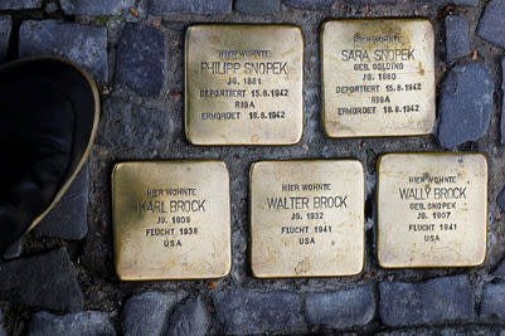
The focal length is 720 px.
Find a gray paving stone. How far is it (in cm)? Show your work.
Location: (426, 301)
Endpoints: (379, 305), (472, 297)
Size in pixels = sqrt((472 - 379)^2 + (305 - 297)^2) = 93 px
Real size: about 7.9 cm
Distance from the camera = focal length * real size / size in pixels = 720 * 7.9 / 93 = 61.2 cm
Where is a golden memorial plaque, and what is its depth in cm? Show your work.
Location: (243, 84)
Endpoints: (242, 24), (244, 144)
Size in pixels = sqrt((244 - 242)^2 + (144 - 24)^2) = 120 px
Real size: about 9.7 cm
Distance from the camera = focal length * real size / size in pixels = 720 * 9.7 / 120 = 58.2 cm
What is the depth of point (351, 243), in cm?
59.5
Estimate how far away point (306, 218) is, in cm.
59.2
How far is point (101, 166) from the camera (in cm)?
58.7
